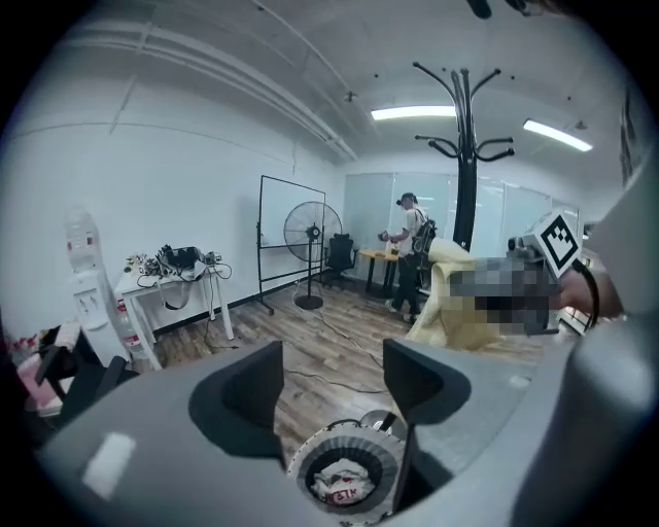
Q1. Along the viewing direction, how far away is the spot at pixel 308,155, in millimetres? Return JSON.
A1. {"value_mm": 2486}

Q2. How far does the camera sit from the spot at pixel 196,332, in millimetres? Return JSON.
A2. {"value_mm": 1272}

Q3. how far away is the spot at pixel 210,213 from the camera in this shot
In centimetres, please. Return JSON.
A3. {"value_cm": 142.2}

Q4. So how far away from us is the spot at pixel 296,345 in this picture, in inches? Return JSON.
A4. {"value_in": 54.2}

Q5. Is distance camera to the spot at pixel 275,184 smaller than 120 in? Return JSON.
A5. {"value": true}

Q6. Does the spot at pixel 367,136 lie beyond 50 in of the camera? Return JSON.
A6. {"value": true}

